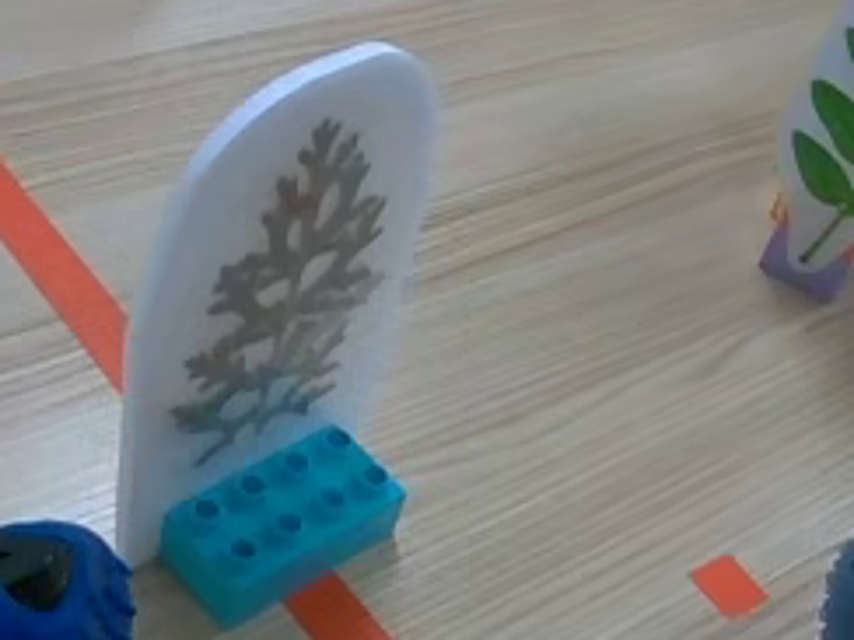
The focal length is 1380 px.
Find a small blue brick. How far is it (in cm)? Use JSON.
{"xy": [306, 508], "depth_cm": 38.8}
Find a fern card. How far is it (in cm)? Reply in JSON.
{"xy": [260, 344], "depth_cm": 35.1}
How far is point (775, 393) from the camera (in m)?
0.493
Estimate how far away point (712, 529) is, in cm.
44.2
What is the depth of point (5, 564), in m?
0.114
